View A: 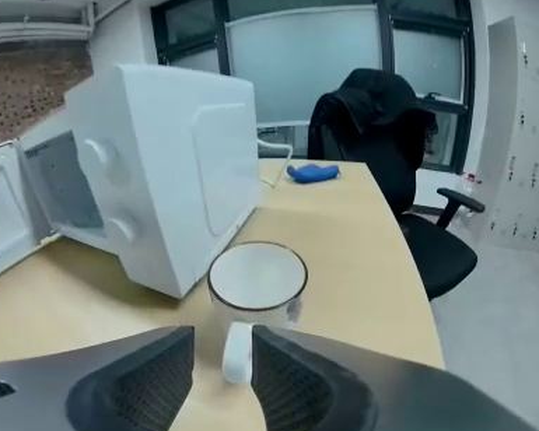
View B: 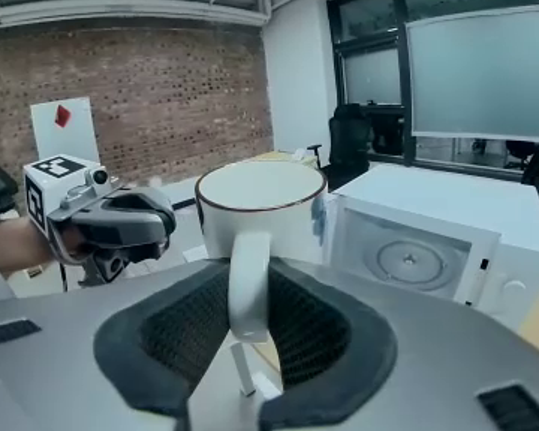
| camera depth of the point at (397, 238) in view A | 35.5 centimetres |
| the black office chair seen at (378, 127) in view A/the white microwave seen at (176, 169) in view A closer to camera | The white microwave |
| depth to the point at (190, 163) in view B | 293.9 centimetres |
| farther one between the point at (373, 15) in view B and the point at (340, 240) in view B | The point at (373, 15) in view B |
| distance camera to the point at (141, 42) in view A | 194.4 centimetres |
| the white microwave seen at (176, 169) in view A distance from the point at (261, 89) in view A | 255.9 centimetres |
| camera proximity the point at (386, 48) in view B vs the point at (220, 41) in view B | The point at (386, 48) in view B |
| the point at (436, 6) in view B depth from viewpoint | 145.4 centimetres |
